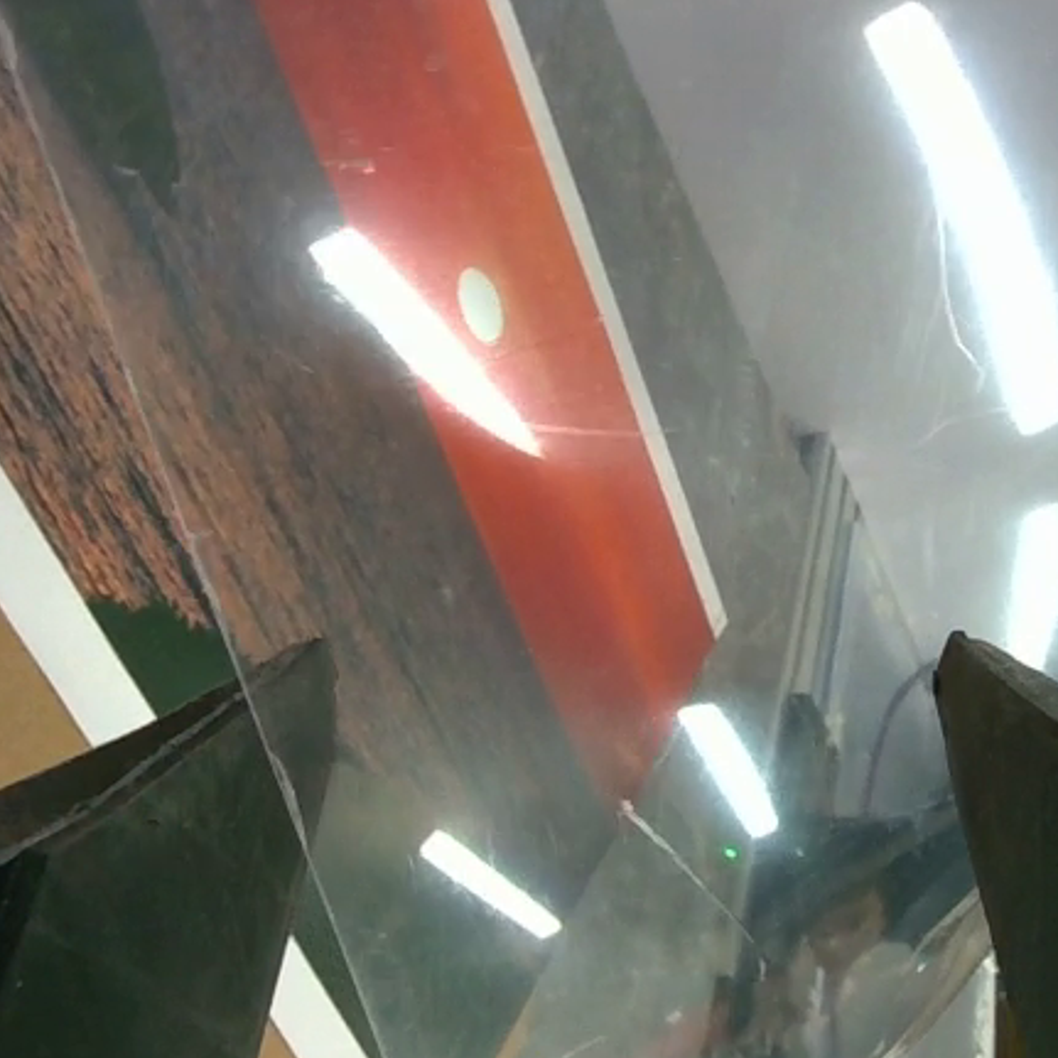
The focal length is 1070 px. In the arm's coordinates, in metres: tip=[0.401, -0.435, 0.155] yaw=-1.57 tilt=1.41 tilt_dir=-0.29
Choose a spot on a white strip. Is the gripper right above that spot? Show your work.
White strip: at (50, 605)
Going straight down, the gripper lands at: (38, 734)
Gap right in the image ≈ -0.004 m
Gap up in the image ≈ 0.026 m
Image right, in the arm's axes = (cos(yaw), sin(yaw)) = (cos(-1.57), sin(-1.57)) = (0.001, -1.000)
Image up, in the arm's axes = (-sin(yaw), cos(yaw)) = (1.000, 0.001)
Move = gap right × image right + gap up × image up = -0.004 × (0.001, -1.000) + 0.026 × (1.000, 0.001) = (0.026, 0.004) m
Goal = tip + move = (0.401, -0.435) + (0.026, 0.004) = (0.427, -0.431) m
Length of the move = √(0.026² + 0.004²) = 0.026 m
Lined up (within 0.02 m)? 0.026 ≥ 0.02, so no
